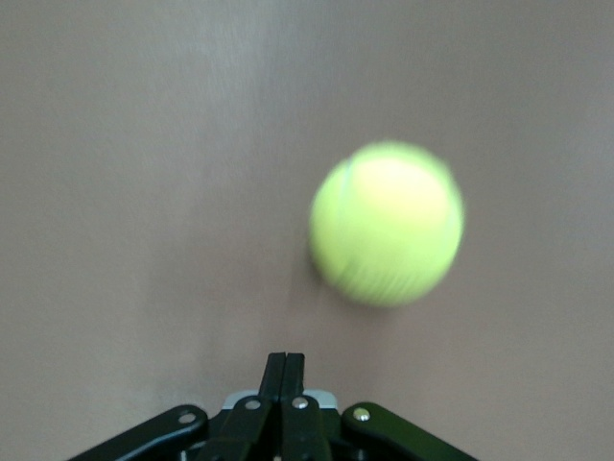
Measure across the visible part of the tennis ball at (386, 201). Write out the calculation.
True span: about 8.7 cm
Edge pixels: (386, 141), (386, 305)
Apparent span = 305 - 141 = 164 px
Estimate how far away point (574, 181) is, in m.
0.222
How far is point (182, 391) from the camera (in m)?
0.188
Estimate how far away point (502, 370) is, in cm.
21.9
